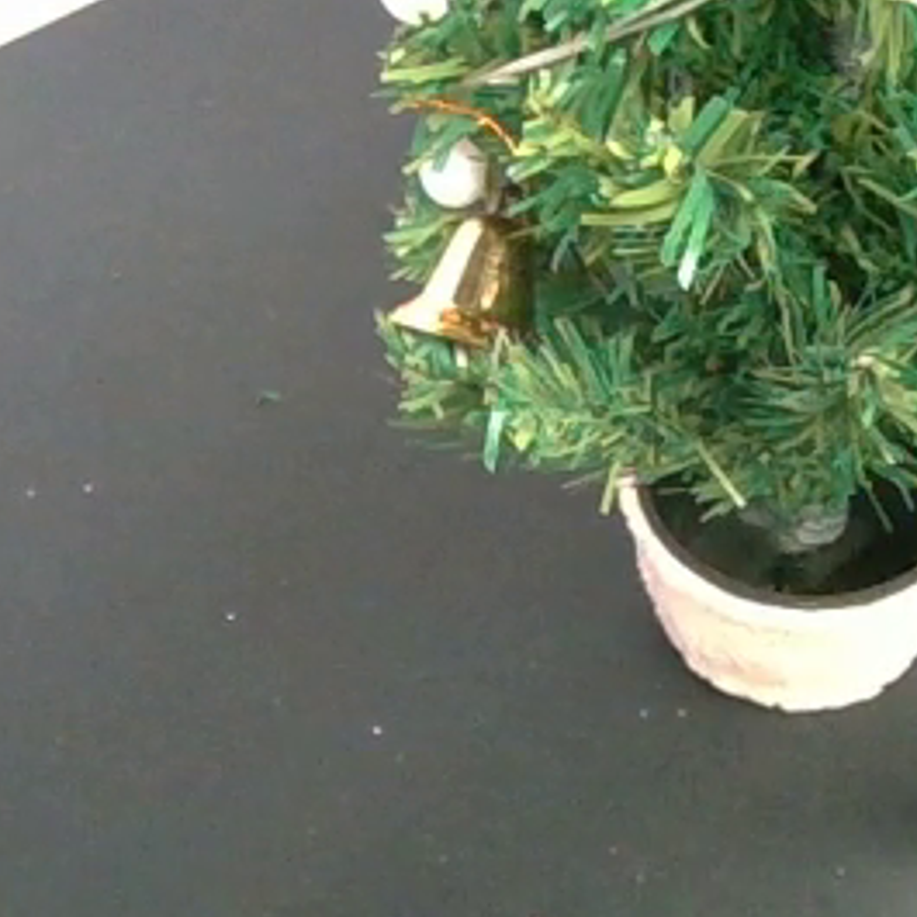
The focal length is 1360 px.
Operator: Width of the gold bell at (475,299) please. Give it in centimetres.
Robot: Looks like 2.3 cm.
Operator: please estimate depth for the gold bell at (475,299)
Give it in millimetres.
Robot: 290 mm.
